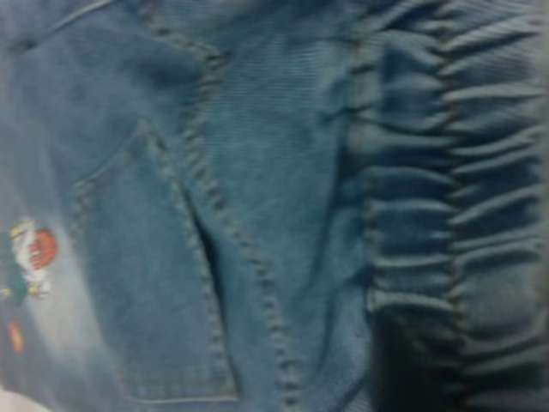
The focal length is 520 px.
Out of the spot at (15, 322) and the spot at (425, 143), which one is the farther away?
spot at (15, 322)
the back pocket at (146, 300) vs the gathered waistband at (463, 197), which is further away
back pocket
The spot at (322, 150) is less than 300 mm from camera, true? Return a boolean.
true
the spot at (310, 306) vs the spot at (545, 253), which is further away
spot at (310, 306)
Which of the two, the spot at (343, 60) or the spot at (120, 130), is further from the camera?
spot at (120, 130)
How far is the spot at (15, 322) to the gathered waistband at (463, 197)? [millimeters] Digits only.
421
